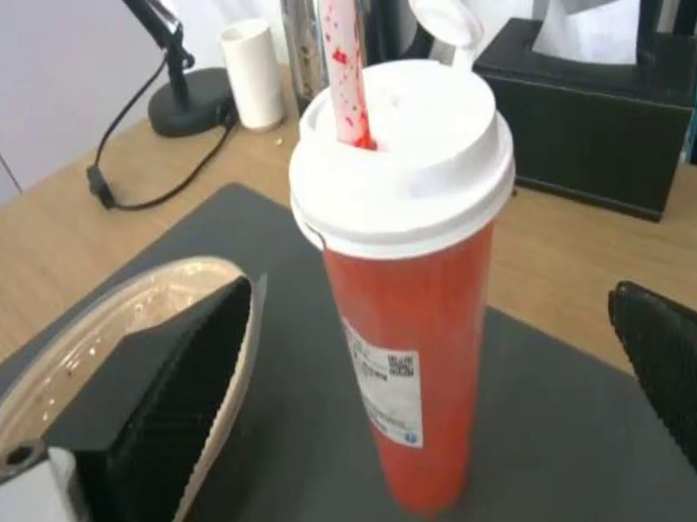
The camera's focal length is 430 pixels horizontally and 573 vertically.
- Before I do anything, I need to know how wide the cup near (247, 39) is.
- About 6.6 centimetres.
- distance from camera to the cup near (247, 39)?
- About 54.7 centimetres.
